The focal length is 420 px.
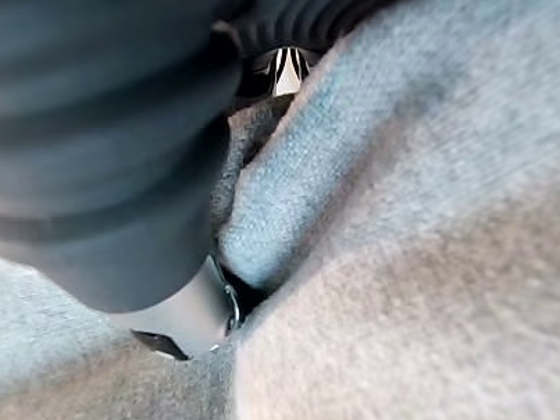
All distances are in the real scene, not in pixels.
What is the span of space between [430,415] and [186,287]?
0.150 feet

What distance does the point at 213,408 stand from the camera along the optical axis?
89 mm

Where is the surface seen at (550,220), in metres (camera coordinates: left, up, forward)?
(-0.040, -0.002, 0.062)

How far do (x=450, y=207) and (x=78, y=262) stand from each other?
0.207 ft

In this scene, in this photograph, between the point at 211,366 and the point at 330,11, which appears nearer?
the point at 330,11

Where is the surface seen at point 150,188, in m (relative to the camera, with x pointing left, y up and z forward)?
(0.019, 0.003, 0.062)

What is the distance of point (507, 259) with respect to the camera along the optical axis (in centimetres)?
6.7

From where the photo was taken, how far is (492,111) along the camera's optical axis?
6.9cm

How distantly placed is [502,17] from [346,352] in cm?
6.3

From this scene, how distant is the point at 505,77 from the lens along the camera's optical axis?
0.07m

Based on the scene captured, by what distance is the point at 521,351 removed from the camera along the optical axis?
0.06 metres

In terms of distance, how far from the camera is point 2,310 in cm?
10.2

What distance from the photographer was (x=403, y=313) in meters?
0.07

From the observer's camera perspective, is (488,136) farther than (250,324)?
No

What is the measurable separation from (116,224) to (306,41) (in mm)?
48

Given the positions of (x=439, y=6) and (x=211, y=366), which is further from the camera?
(x=211, y=366)

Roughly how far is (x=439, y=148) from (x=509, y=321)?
0.03 meters

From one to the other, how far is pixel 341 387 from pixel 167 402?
0.132ft

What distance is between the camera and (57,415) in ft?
0.32

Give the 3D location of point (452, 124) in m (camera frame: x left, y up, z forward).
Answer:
(-0.030, 0.015, 0.073)

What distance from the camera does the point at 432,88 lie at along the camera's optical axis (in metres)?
0.07
